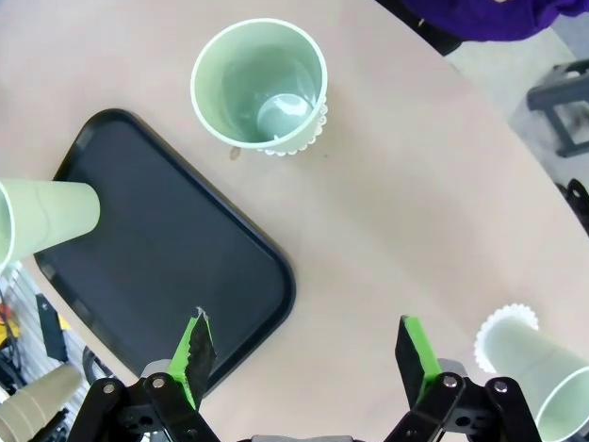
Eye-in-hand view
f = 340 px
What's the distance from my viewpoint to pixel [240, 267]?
14.6 inches
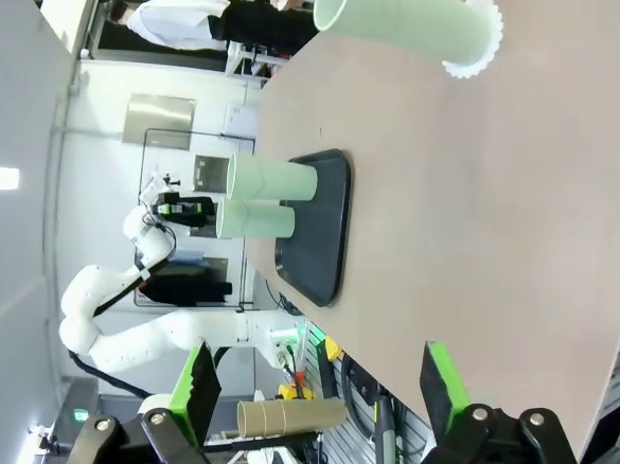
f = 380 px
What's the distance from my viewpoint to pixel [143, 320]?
164.9 inches
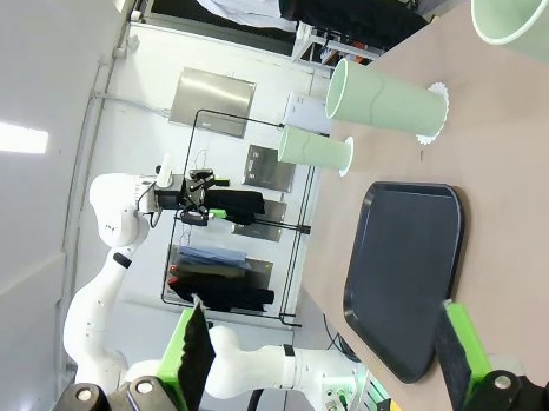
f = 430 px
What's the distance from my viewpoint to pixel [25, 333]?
135.7 inches
